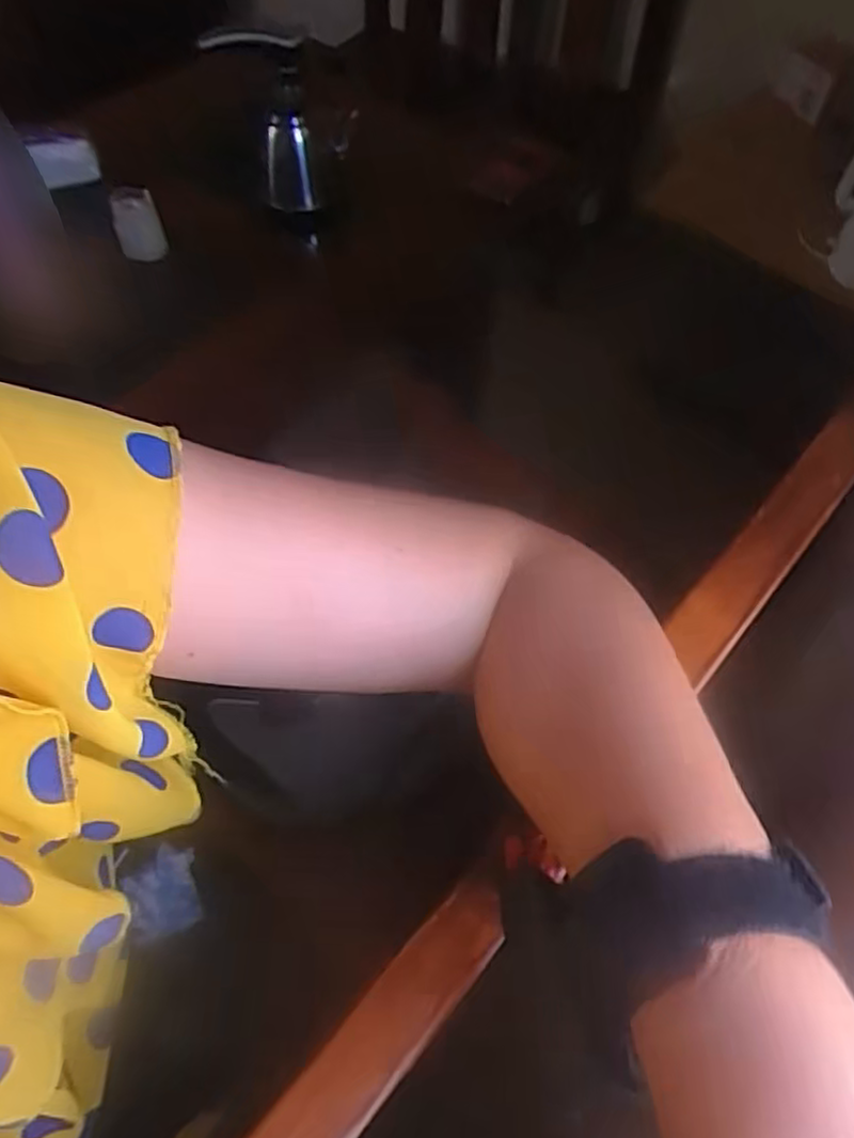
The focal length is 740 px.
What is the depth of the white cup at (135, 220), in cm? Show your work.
Opposite edges: (124, 187), (150, 263)
True span ~ 12.6 cm
Apparent span = sqrt((150 - 124)**2 + (263 - 187)**2) = 80 px
Distance = focal length * true span / apparent span = 740 * 12.6 / 80 = 116.5 cm
